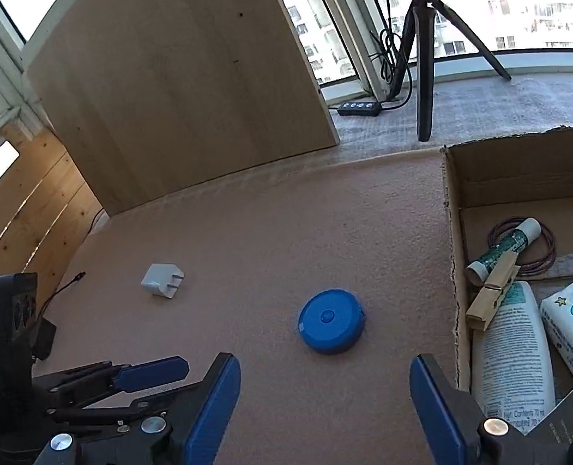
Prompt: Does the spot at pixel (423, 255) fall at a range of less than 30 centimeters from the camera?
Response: yes

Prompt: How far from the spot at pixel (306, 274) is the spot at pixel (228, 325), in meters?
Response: around 0.087 meters

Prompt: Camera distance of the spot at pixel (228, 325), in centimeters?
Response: around 29.9 centimeters

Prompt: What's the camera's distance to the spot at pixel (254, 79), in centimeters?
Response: around 39.8 centimeters

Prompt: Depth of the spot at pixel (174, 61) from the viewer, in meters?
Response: around 0.413 meters

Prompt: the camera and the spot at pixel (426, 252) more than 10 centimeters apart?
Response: yes

